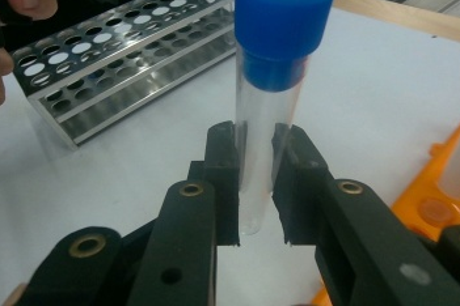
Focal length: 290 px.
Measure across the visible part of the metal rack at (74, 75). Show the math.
True size ≈ 23.4 cm
Edges: (33, 105), (229, 8)
Size in the image = sqrt((229 - 33)^2 + (105 - 8)^2) = 219 px
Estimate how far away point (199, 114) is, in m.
0.30
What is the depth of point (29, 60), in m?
0.28
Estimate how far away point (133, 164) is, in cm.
26.9
